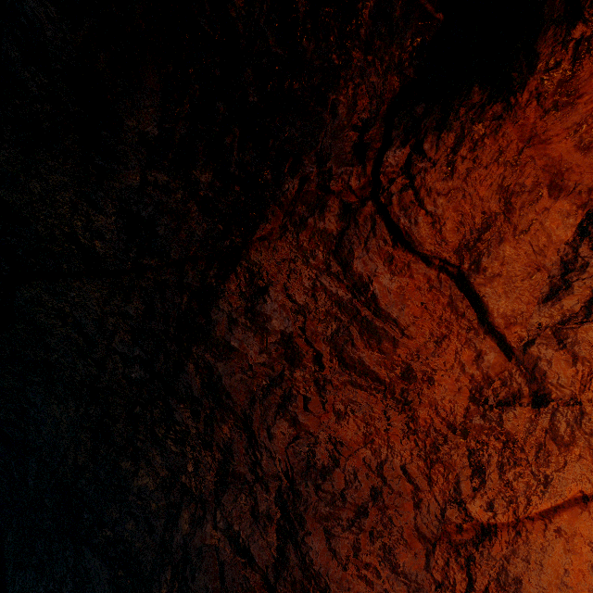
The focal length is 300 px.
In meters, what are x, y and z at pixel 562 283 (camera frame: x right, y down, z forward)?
(1.32, -0.07, 1.46)

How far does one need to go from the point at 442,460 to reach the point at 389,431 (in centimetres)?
28

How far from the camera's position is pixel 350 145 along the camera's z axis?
1488 millimetres

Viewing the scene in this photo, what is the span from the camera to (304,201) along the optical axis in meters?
1.53

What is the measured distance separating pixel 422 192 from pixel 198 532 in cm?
222

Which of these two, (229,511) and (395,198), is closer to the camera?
(395,198)

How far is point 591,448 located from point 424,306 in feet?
3.22

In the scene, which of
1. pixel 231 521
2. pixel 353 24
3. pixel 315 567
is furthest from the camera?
pixel 231 521

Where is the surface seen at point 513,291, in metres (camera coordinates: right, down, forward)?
(1.07, -0.03, 1.47)

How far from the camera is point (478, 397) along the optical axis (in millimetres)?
1476

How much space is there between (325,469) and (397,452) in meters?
0.38

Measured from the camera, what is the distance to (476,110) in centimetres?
125

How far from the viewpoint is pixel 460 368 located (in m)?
1.47

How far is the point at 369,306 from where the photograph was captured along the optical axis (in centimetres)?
148

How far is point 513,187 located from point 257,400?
1.67m

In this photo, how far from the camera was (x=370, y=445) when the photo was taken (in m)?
1.55

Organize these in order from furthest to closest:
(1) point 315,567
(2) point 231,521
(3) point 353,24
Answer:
(2) point 231,521, (1) point 315,567, (3) point 353,24

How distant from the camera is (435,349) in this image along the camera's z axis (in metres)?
1.46

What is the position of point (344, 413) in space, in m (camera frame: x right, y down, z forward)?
(0.25, 0.63, 1.58)

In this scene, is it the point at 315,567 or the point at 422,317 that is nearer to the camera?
the point at 422,317

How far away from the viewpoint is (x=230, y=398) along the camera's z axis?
170cm

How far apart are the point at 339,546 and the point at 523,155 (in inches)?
80.8
